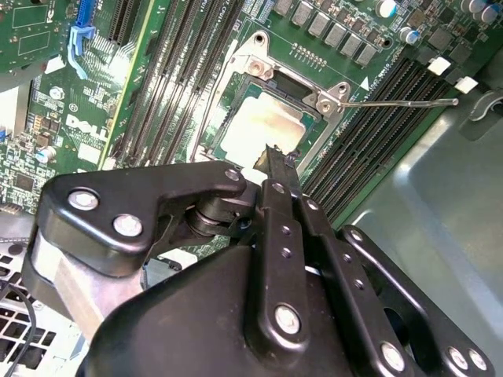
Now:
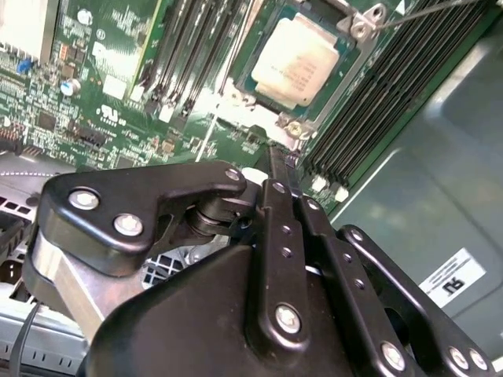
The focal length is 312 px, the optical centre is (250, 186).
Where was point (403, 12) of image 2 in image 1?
[367, 89]
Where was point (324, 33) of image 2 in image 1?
[290, 109]
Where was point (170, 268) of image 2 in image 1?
hidden
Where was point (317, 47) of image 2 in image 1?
[284, 121]
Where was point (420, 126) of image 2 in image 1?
[387, 190]
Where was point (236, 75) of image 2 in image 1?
[207, 144]
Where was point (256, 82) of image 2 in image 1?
[226, 152]
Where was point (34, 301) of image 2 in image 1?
[10, 359]
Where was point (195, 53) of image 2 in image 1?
[165, 124]
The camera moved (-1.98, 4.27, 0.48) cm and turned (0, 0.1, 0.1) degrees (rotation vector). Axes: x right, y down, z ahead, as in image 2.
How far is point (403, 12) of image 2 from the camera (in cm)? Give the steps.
In image 1: (367, 89)
Lens distortion: small
Corrected for the turn = (367, 89) rotated by (0, -0.1, -0.1) degrees = (366, 89)
Parallax in y = 89 − 12 = 77 px
Pixels from centre = 89 − 186 = -97 px
Depth = (focal length × move down − pixels from centre × move ahead) / parallax = (312 × 4.27 − (-97) × 0.48) / 77 = (1332.24 − (-46.56)) / 77 = 1378.8 / 77 = 17.9 cm
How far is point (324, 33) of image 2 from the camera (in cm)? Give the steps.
In image 1: (290, 109)
Lens distortion: small
Corrected for the turn = (290, 109) rotated by (0, -0.1, -0.1) degrees = (289, 109)
Parallax in y = 109 − 33 = 76 px
Pixels from centre = 109 − 186 = -77 px
Depth = (focal length × move down − pixels from centre × move ahead) / parallax = (312 × 4.27 − (-77) × 0.48) / 76 = (1332.24 − (-36.96)) / 76 = 1369.2 / 76 = 18.0 cm
